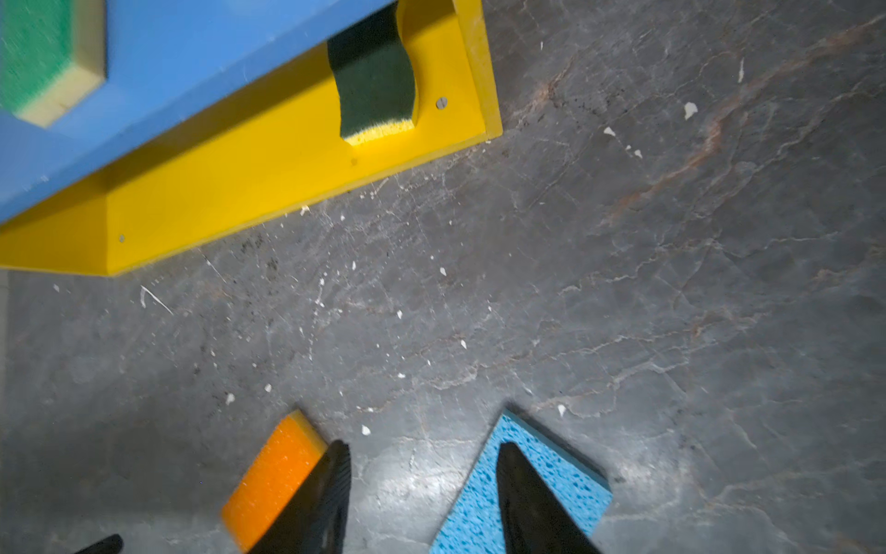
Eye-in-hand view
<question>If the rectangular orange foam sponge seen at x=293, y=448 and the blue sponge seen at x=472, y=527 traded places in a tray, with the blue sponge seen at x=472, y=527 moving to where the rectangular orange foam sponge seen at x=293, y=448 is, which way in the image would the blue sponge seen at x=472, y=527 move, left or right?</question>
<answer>Left.</answer>
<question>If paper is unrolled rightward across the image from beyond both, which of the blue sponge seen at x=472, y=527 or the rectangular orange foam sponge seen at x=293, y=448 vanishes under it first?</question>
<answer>The rectangular orange foam sponge.</answer>
